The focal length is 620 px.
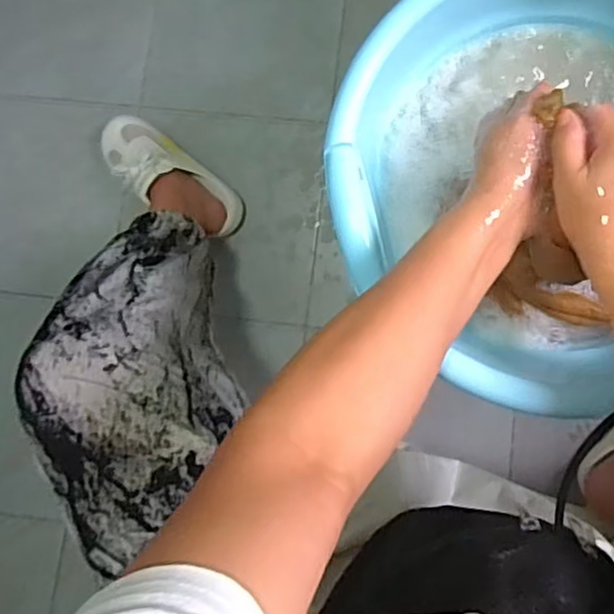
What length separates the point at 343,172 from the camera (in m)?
0.45

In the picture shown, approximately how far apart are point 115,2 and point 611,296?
910mm

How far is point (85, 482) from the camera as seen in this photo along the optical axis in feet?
1.71

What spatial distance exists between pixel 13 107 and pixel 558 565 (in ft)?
3.21

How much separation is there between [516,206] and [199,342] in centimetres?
41.5

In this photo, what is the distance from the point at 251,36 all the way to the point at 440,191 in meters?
0.60

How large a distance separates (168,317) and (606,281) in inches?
16.38

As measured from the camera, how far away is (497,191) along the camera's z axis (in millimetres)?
396

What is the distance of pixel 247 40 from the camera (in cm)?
95.5

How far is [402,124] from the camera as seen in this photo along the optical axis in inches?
19.83

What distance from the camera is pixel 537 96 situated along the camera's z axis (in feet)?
1.33

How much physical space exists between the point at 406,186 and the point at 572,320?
173 millimetres

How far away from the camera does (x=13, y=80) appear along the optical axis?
1.00 meters

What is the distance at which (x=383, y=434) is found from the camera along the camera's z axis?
36.5cm

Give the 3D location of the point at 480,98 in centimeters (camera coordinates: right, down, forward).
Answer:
(14.7, -17.7, 48.4)

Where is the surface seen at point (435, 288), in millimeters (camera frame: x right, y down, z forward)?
(81, -14, 378)

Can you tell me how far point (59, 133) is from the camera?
978 millimetres

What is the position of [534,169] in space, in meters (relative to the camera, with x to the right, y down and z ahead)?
(0.156, -0.094, 0.396)
